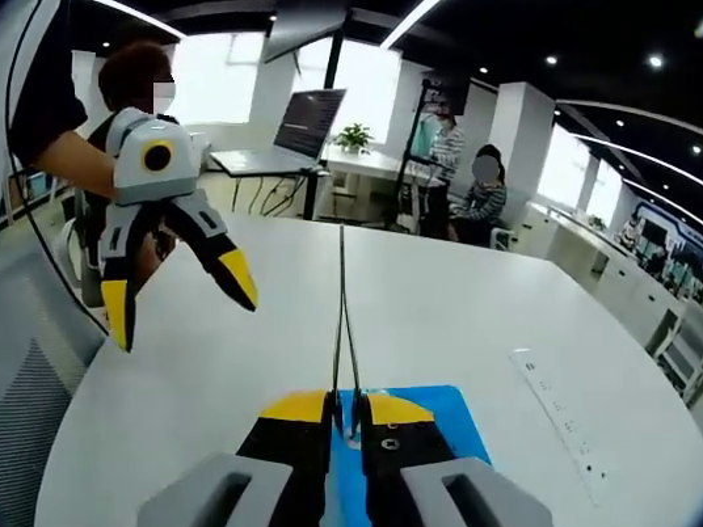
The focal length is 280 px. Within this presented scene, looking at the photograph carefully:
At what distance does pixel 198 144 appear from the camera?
3.514 meters

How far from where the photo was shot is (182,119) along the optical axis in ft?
11.369

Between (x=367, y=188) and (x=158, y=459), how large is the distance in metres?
2.753

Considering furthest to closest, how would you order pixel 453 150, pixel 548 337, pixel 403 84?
pixel 403 84 > pixel 453 150 > pixel 548 337

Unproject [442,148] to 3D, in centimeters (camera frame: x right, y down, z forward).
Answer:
(69.3, -87.4, 190.0)

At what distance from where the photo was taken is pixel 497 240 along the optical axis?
187.3 centimetres

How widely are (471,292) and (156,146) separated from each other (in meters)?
0.552

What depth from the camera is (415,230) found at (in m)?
2.297

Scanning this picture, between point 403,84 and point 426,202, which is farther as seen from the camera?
point 403,84

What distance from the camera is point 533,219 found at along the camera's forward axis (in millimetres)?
2681

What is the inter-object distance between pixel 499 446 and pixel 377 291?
1.009 ft

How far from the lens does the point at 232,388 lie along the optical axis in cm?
24.1

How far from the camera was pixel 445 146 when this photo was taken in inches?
75.11

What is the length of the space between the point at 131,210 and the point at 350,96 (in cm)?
421.7

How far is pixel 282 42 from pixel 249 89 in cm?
364.4

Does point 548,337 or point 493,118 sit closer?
point 548,337

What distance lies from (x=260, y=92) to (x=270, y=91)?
167 mm

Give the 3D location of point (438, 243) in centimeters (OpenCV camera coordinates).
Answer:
(24.2, -5.7, 74.3)

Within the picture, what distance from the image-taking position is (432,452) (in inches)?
2.46

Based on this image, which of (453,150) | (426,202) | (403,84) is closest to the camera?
(453,150)

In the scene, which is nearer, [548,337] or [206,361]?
[206,361]

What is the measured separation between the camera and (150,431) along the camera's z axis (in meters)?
0.164

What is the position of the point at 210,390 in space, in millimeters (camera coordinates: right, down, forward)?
(-141, 127, 231)
